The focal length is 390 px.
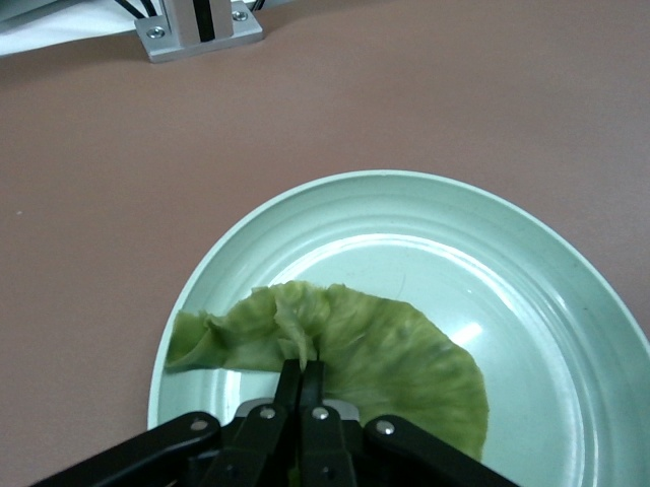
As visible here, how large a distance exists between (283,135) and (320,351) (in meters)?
0.139

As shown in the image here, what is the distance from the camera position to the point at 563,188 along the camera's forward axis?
0.240 m

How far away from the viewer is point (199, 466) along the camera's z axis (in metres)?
0.107

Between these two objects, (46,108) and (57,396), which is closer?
(57,396)

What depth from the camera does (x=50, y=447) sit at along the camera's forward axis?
14.7cm

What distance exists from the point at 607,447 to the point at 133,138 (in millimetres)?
276

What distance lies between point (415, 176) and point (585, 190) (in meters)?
0.127

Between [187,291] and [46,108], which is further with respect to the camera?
[46,108]

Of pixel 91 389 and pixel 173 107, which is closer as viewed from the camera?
pixel 91 389

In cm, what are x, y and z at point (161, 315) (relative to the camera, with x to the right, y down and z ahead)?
(-7.5, 3.0, 17.7)

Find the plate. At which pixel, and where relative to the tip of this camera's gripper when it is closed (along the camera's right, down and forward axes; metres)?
[528,263], offset (0.107, -0.055, 0.024)

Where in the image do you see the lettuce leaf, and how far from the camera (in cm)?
[396,354], 15.4 cm

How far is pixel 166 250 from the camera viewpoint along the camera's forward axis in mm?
194

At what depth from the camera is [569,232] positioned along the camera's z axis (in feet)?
0.731

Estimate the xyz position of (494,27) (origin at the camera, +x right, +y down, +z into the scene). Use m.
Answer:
(0.137, -0.181, 0.321)

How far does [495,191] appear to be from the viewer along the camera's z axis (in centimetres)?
23.3

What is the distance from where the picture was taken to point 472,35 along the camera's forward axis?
1.028 feet

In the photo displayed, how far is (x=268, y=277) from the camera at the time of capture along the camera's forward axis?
0.180 m

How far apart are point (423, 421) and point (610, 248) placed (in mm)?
157
